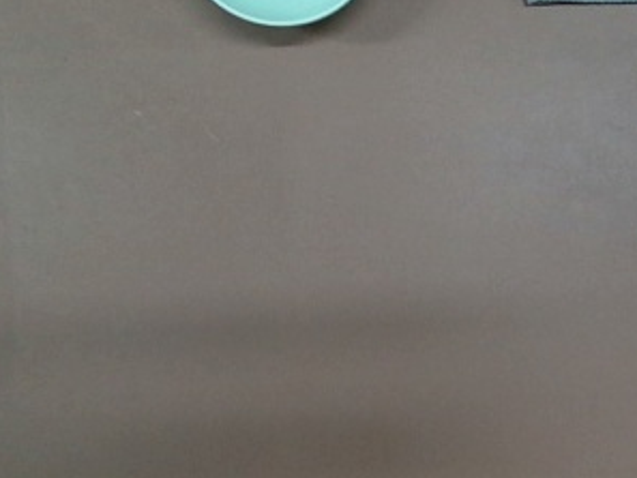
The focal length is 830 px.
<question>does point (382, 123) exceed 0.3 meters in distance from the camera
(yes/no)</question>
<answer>Yes.</answer>
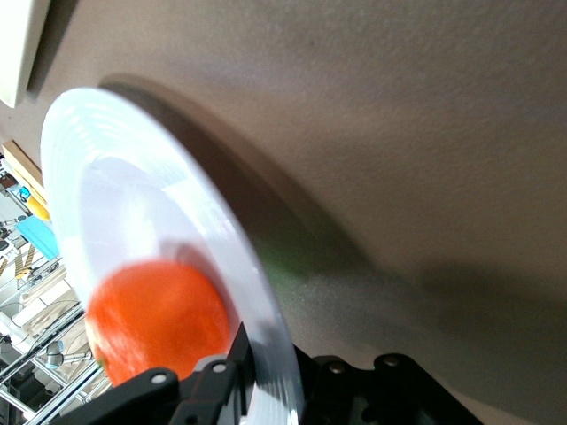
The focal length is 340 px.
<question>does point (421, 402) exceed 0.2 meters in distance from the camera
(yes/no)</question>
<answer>No.</answer>
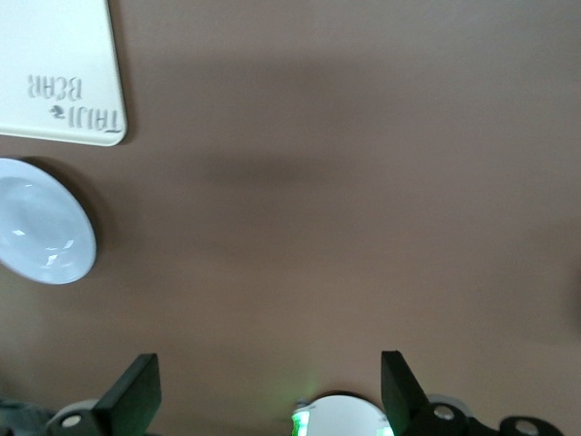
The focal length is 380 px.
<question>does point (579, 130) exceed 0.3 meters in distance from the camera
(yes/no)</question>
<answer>Yes.</answer>
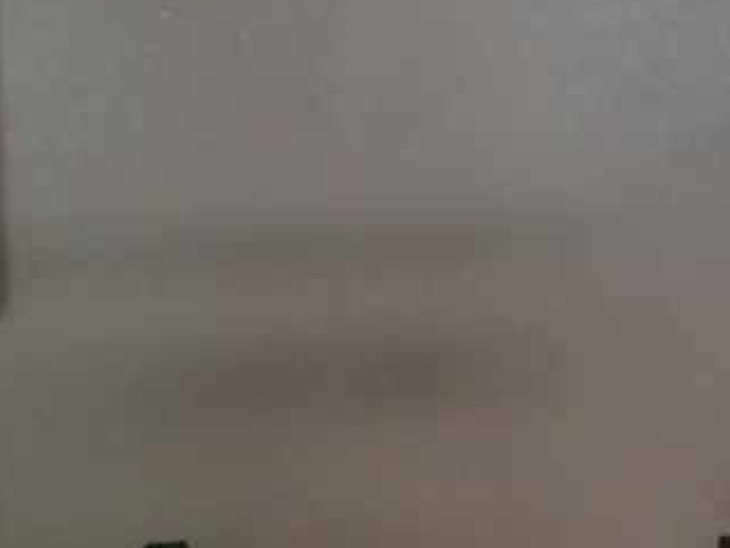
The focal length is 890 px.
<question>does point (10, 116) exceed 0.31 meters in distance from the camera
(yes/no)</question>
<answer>Yes.</answer>
